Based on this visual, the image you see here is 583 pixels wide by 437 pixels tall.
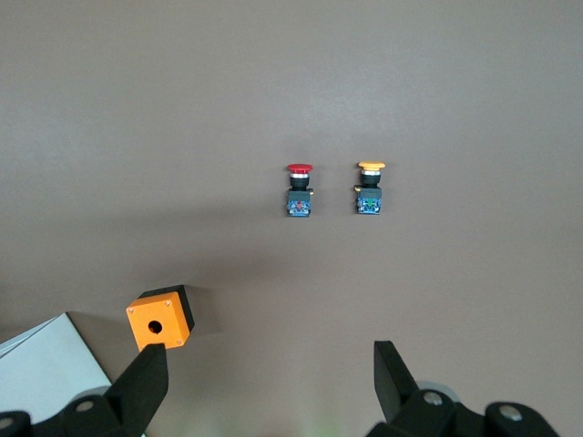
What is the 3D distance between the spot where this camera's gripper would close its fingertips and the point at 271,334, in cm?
46.2

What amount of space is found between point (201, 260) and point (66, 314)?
25.6 cm

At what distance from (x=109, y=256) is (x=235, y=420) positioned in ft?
1.21

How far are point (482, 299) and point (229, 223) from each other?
44.0 cm

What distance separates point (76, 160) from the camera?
0.55 m

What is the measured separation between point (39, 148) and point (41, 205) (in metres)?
0.09

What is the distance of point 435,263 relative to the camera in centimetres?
57.5

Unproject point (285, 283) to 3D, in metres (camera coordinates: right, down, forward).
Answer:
(-0.013, 0.105, 0.585)

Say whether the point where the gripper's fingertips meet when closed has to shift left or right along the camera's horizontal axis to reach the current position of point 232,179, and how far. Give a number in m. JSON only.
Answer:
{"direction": "left", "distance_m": 0.084}

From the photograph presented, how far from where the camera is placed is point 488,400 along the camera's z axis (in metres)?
0.63

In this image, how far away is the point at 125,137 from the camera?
0.54 meters

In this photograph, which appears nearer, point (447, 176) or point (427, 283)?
point (447, 176)

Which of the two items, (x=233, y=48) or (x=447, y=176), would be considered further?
(x=447, y=176)

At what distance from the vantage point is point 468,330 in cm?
59.9

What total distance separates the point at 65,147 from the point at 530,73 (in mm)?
711

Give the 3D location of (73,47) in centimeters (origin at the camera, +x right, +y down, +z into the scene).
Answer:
(-32.3, -25.2, 51.1)

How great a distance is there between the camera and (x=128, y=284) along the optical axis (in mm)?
586

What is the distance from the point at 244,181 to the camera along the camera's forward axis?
54.9 centimetres

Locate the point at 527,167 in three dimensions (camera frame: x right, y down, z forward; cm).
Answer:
(36.3, -8.1, 54.2)

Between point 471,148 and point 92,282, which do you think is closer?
point 471,148

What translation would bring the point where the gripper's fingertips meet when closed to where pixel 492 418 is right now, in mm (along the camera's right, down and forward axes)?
(65, -5, -68)

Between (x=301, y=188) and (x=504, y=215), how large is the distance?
328mm

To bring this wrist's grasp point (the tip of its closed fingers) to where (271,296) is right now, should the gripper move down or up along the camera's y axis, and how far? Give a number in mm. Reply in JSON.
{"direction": "down", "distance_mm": 68}

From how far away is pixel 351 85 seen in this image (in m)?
0.52

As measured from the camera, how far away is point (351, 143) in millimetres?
536
